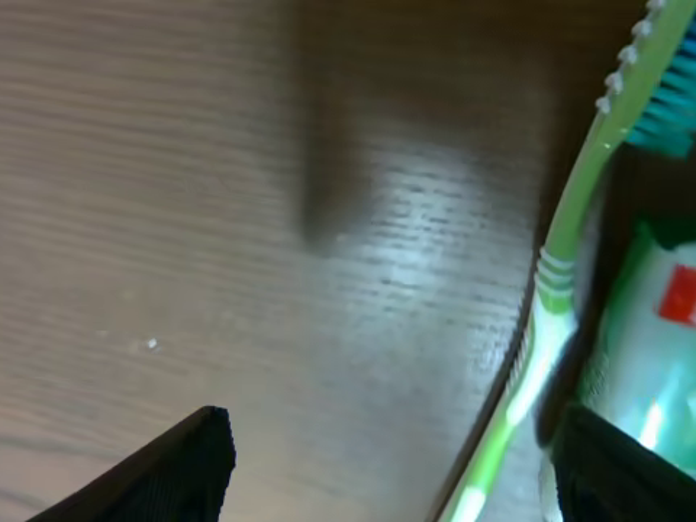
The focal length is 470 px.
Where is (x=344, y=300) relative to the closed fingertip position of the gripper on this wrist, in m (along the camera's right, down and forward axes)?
(-0.006, -0.023, 0.037)

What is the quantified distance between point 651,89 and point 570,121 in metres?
0.017

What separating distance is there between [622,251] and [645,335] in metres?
0.025

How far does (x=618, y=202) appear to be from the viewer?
100 millimetres

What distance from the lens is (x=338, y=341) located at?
139 mm

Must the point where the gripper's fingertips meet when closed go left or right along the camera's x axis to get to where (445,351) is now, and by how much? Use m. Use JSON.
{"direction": "right", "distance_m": 0.022}

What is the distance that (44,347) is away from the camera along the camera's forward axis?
0.174 meters

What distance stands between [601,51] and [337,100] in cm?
5.5

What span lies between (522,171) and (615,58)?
0.028 metres

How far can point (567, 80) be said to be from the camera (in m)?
0.092

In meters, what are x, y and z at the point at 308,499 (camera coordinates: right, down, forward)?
(-0.015, 0.091, 0.180)

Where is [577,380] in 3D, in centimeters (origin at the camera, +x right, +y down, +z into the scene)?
(6.1, 3.2, 12.1)

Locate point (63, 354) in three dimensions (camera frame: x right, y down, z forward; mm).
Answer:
(-101, 33, 173)

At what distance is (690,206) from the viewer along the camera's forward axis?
0.317ft

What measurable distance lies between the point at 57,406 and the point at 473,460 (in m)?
0.159

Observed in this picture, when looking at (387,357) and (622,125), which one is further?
(387,357)

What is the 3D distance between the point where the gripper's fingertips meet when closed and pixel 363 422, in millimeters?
61

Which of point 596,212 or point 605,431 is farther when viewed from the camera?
point 596,212

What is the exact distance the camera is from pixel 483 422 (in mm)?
140

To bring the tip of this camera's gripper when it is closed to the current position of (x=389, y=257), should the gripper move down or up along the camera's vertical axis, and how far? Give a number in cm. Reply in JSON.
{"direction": "up", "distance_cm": 3.5}

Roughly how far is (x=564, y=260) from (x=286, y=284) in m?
0.073

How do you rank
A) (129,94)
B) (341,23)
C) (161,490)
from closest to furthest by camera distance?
(161,490), (341,23), (129,94)

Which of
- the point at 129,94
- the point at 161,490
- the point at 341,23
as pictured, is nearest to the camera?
the point at 161,490

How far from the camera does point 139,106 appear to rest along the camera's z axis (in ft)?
0.390

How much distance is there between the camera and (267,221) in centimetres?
12.5

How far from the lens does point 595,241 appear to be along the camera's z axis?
0.346 feet
